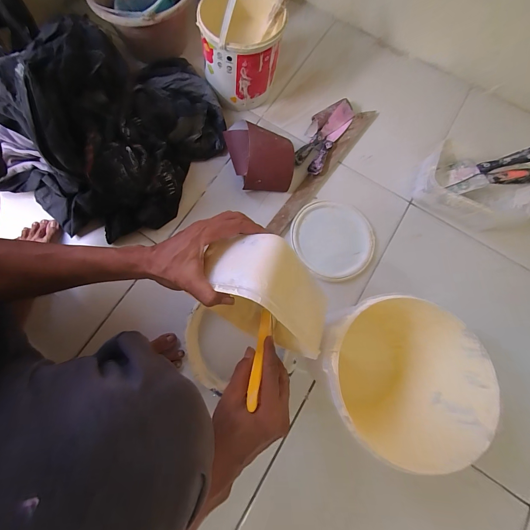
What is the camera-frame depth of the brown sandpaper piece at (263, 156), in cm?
63.8
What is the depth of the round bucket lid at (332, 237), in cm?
62.1
